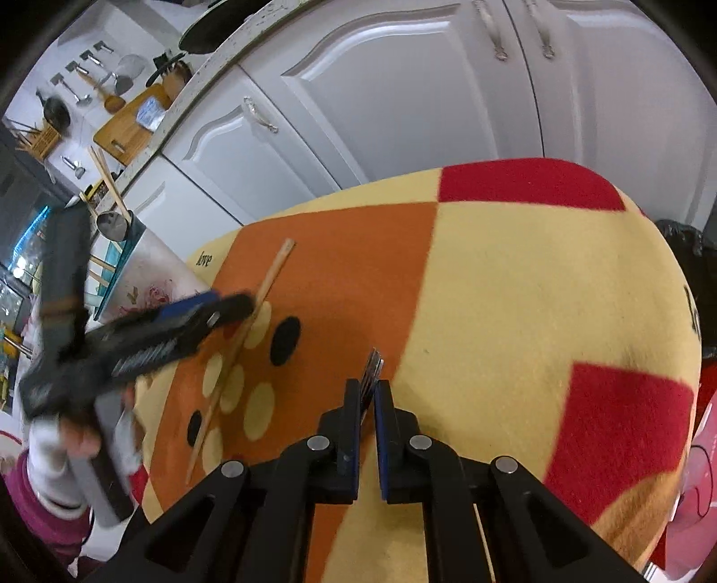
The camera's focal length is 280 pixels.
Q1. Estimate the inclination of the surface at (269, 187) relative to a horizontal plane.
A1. 89 deg

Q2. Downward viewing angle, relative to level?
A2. 46 deg

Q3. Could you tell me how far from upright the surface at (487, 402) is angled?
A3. 90 deg

